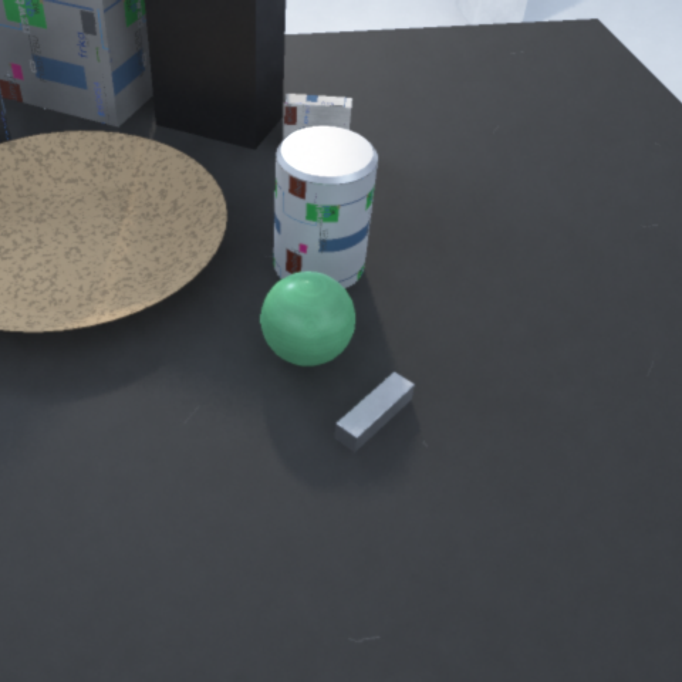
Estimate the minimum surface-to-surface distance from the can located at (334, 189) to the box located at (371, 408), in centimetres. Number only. 10.2
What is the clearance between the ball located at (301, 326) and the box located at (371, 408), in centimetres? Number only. 3.6
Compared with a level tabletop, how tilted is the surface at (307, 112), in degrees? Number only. 89
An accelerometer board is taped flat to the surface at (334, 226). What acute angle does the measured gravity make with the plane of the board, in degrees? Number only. 0
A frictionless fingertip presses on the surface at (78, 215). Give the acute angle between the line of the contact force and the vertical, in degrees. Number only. 0
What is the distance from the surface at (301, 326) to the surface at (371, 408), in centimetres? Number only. 7.2
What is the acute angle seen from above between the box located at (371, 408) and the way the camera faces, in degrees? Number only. 35
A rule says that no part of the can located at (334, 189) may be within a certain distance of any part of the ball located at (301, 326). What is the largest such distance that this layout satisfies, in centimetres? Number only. 2.8
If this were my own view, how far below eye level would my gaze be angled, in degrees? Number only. 45
